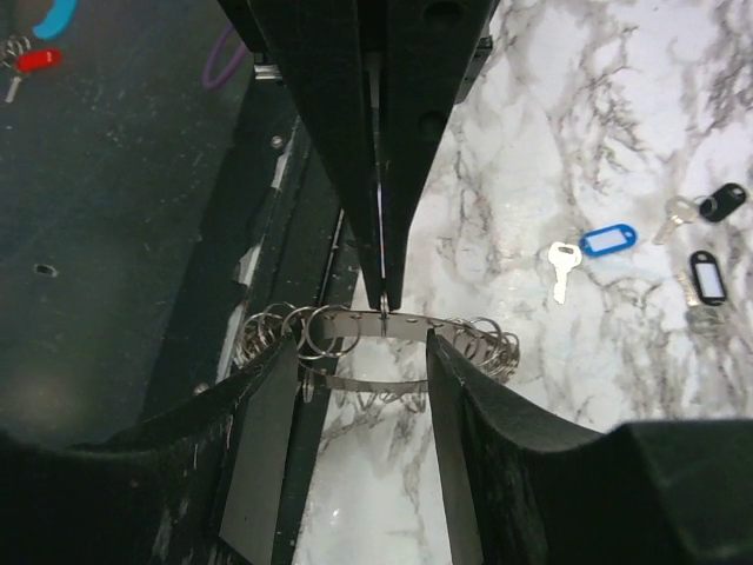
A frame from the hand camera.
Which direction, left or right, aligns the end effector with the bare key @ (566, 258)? right
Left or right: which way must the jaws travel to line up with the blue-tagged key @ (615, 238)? right
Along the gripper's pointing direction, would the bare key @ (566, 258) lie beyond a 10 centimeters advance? yes
